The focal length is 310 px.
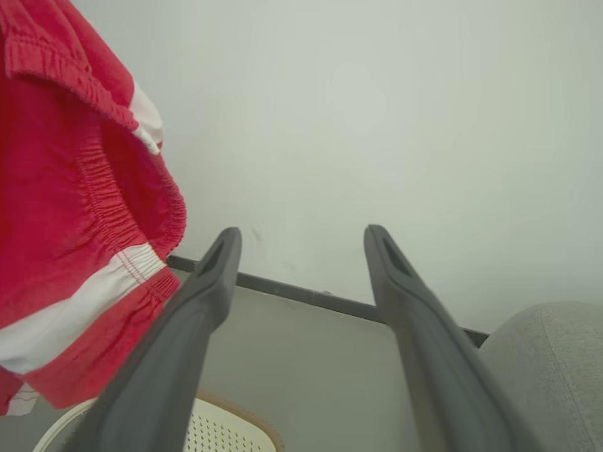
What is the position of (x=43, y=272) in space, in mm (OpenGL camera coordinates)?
(-135, -24, -153)

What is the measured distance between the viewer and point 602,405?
0.884 feet

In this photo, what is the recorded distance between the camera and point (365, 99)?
61.1 centimetres

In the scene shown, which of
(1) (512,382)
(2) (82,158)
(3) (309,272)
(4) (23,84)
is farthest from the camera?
(3) (309,272)

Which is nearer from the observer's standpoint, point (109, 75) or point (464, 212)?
point (109, 75)

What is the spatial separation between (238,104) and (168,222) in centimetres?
56.4

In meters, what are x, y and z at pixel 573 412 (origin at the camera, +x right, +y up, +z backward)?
(0.255, -0.174, -0.278)

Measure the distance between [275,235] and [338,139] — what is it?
295 millimetres

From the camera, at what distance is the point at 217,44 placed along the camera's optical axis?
0.66m

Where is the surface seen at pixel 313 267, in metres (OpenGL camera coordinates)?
(0.033, -0.110, -0.826)

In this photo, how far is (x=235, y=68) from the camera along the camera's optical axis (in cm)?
66.7

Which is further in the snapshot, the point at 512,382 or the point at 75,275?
the point at 512,382

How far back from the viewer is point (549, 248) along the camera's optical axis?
0.62 m

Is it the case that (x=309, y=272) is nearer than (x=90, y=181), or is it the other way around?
(x=90, y=181)

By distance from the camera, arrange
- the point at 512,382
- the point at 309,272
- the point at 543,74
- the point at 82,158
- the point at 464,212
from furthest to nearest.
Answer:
1. the point at 309,272
2. the point at 464,212
3. the point at 543,74
4. the point at 512,382
5. the point at 82,158

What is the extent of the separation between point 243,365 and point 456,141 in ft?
2.12

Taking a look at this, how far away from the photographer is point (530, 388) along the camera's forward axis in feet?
1.08

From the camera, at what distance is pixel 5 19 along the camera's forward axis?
0.12 meters

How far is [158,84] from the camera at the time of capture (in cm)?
74.1

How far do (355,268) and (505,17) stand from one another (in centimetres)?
54.1

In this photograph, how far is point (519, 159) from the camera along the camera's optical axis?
570 mm

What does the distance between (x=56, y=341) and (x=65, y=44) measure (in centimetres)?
14.4

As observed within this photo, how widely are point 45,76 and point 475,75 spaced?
1.965 feet
